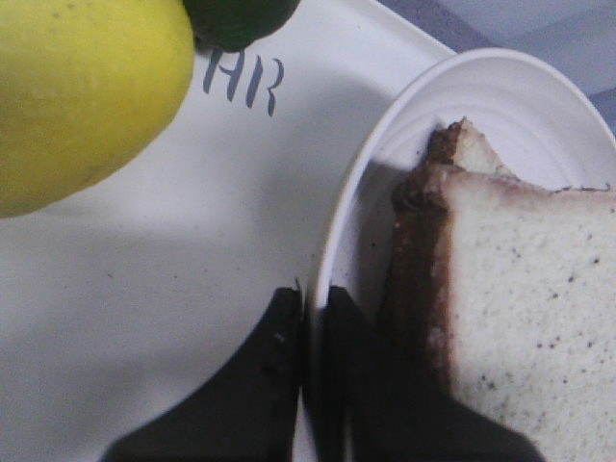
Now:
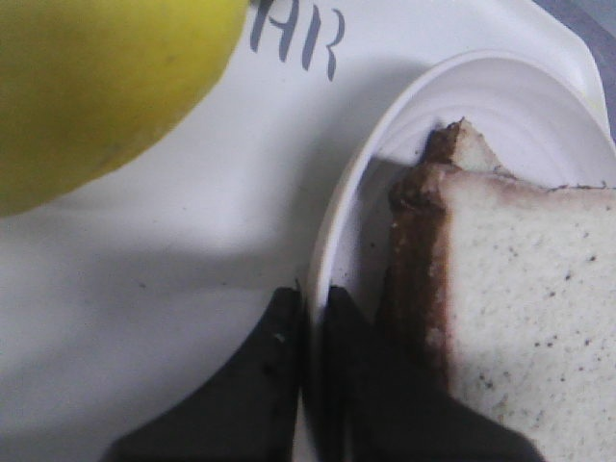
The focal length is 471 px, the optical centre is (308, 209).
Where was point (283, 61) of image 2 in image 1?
[230, 100]
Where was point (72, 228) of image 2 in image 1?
[58, 229]
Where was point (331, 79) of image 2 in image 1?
[271, 115]
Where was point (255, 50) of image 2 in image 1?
[207, 92]
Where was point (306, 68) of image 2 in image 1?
[250, 106]
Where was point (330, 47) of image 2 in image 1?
[270, 89]
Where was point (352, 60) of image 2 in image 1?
[290, 99]
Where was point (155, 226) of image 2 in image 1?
[122, 229]
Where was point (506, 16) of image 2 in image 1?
[428, 62]
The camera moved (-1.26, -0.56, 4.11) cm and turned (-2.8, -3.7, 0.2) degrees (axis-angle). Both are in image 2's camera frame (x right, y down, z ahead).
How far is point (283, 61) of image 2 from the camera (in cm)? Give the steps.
In image 1: (230, 100)
Lens distortion: small
Without the rotation = (230, 100) rotated by (2.8, 3.7, -0.2) degrees = (260, 77)
Shift in x = 260 - 283 = -23 px
Pixels from centre = 260 - 308 = -48 px
Depth = (focal length * move right - pixels from centre * move ahead) / shift = (471 * (-1.26) - (-48) * 4.11) / (-23) = (-593.46 - (-197.28)) / (-23) = -396.18 / (-23) = 17.2 cm
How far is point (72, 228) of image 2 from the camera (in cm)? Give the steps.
In image 1: (58, 229)
Lens distortion: small
Without the rotation = (58, 229) rotated by (2.8, 3.7, -0.2) degrees = (96, 206)
Shift in x = 96 - 72 = 24 px
Pixels from centre = 96 - 308 = -212 px
Depth = (focal length * move right - pixels from centre * move ahead) / shift = (471 * (-1.26) - (-212) * 4.11) / 24 = (-593.46 - (-871.32)) / 24 = 277.86 / 24 = 11.6 cm
